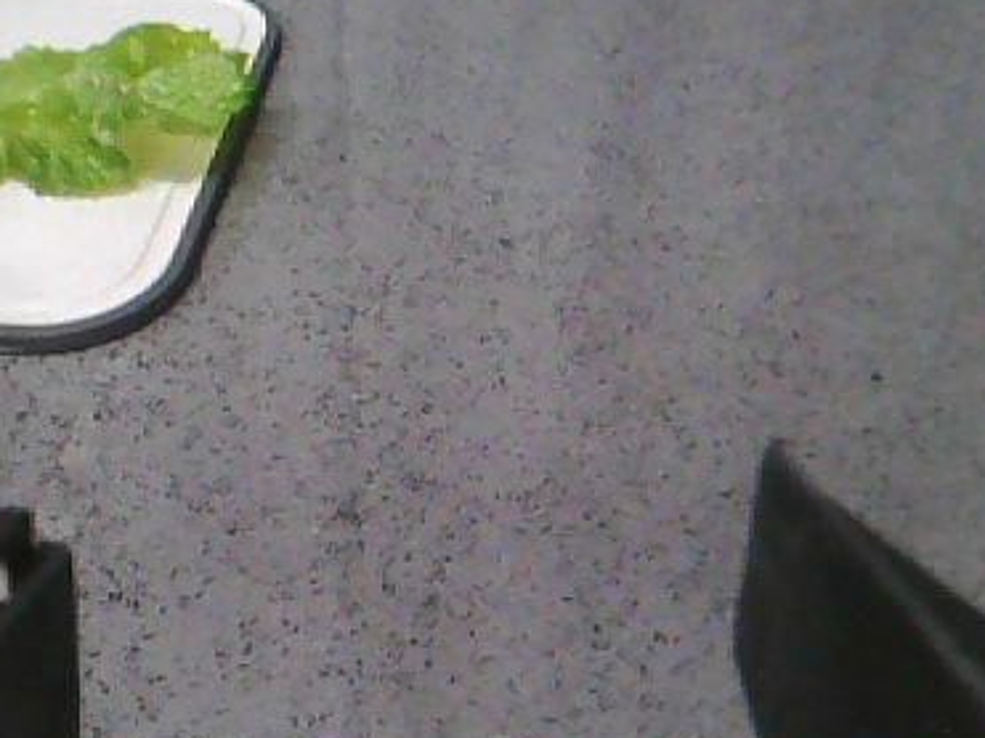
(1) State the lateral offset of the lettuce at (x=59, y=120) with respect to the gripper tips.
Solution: 4.7 inches left
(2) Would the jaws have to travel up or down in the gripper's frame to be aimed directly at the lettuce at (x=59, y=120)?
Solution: down
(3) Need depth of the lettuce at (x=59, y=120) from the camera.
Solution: 18.6 inches
